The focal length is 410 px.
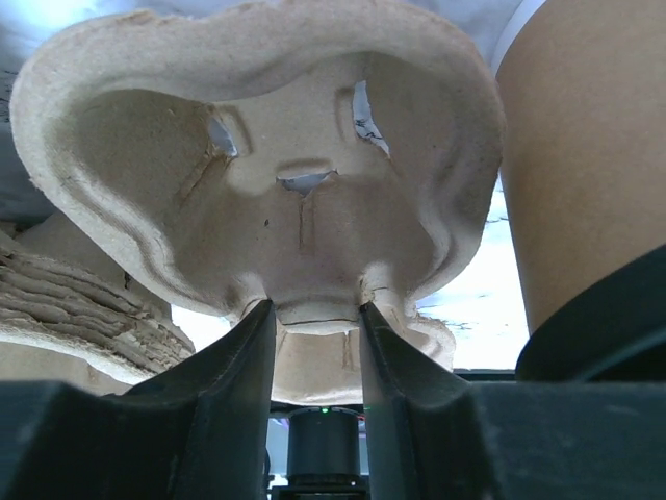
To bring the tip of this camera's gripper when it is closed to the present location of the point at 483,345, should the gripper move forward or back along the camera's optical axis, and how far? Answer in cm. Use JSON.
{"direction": "forward", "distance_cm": 13.1}

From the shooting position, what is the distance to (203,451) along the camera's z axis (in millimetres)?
53

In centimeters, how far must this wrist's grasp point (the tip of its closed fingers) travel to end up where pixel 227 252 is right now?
3.9

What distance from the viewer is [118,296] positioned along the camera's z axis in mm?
133

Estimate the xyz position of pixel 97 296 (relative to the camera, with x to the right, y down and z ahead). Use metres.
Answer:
(-0.075, 0.013, 0.127)

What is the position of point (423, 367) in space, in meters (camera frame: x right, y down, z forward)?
(0.017, 0.022, 0.080)

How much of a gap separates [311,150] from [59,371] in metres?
0.161

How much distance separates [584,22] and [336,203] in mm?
90

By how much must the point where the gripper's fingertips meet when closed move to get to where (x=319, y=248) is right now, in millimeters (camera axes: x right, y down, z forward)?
(0, -21, 3)

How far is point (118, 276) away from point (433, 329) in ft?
0.392

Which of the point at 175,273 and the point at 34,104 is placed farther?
the point at 175,273

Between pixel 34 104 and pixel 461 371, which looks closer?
pixel 34 104

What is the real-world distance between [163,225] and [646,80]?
122 millimetres

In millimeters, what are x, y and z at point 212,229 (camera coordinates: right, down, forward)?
(-45, -9, 148)

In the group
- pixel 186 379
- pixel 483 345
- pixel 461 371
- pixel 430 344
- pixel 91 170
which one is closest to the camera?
pixel 186 379

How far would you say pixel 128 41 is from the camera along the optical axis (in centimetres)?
7.5

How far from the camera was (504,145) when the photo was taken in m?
0.096

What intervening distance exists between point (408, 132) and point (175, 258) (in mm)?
84

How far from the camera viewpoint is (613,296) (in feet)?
0.165

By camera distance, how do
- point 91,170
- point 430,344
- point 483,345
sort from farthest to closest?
point 483,345, point 430,344, point 91,170

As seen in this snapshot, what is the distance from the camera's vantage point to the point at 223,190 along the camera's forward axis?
150 millimetres

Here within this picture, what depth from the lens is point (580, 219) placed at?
2.59 inches

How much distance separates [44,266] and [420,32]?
0.120 metres

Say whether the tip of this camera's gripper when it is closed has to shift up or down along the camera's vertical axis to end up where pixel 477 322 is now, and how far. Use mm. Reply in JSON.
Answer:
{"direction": "down", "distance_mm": 23}

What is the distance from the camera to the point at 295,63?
80 millimetres

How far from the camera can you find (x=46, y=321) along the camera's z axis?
11.5cm
